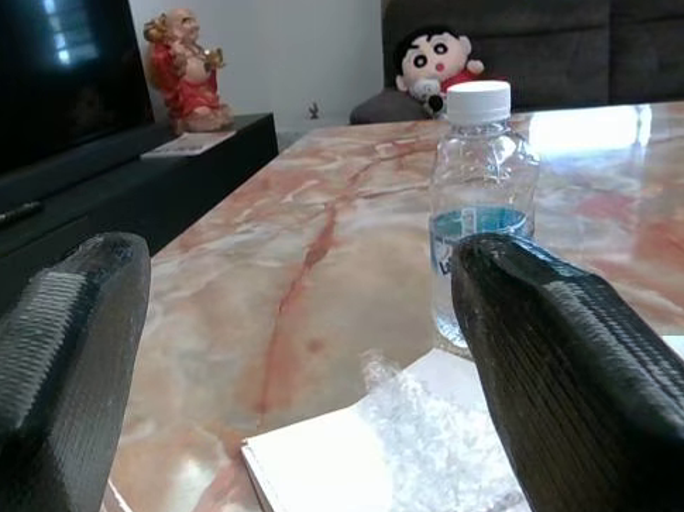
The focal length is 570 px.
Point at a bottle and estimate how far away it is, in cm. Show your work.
Pixel: (483, 205)
Edges: (431, 213), (533, 216)
Apparent span = sqrt((533 - 431)**2 + (216 - 213)**2) = 102 px
Real span ~ 4.8 cm
Depth = focal length * real span / apparent span = 570 * 4.8 / 102 = 26.8 cm
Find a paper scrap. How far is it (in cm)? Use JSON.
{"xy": [327, 480], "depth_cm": 21.1}
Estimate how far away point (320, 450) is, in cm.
23.0
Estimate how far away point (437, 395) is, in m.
0.24
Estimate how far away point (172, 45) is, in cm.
181.4
